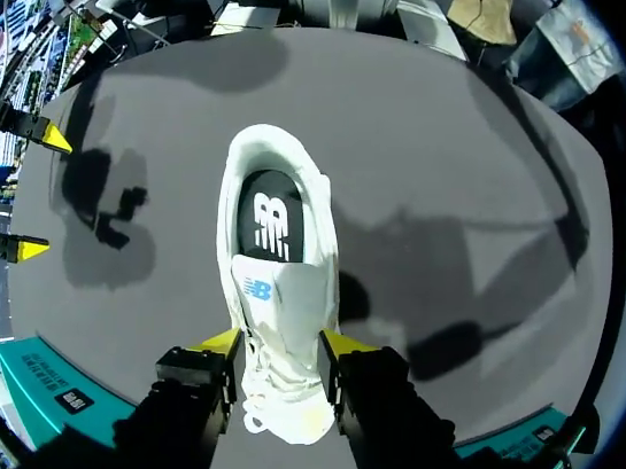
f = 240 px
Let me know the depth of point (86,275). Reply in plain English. From the lens, point (86,275) is about 24.4 cm away.
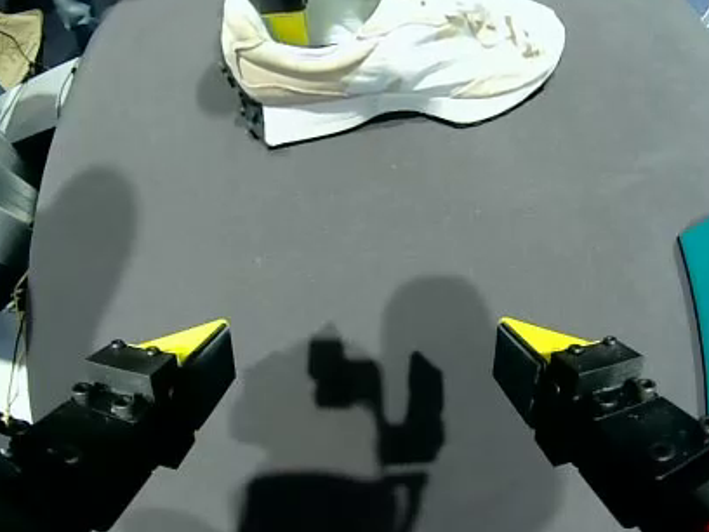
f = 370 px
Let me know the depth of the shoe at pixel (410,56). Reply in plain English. From the lens, the shoe at pixel (410,56) is about 20.6 cm away.
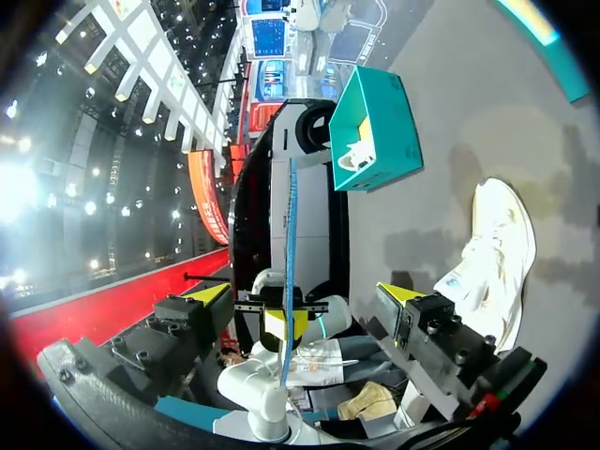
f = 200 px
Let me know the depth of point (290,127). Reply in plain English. From the lens, point (290,127) is about 279.5 cm away.
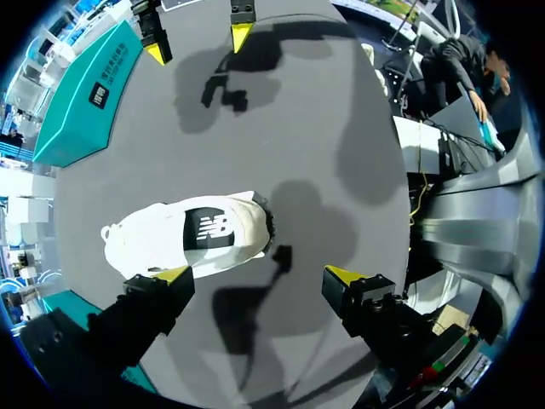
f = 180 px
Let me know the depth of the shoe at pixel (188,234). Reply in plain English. From the lens, the shoe at pixel (188,234) is about 22.4 cm away.
